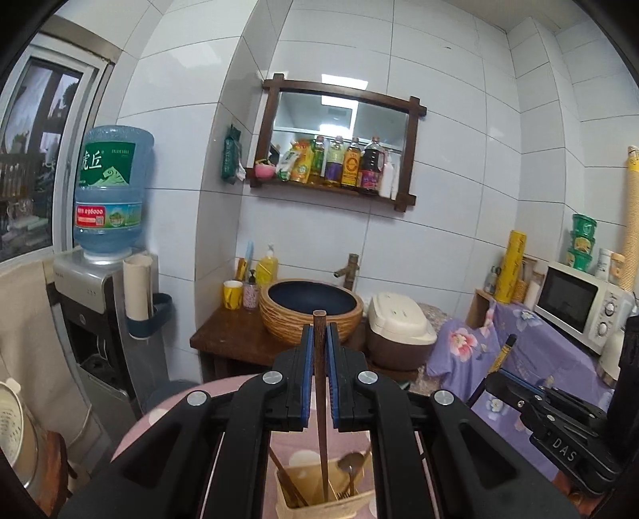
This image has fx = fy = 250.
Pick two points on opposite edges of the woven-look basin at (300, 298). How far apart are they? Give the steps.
Real size ≈ 34.4 cm
Edge pixels: (260, 312), (362, 312)
Size in the image = 362 - 260 = 102 px
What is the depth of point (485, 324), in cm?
94.3
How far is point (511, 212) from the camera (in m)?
1.046
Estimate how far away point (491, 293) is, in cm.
106.3
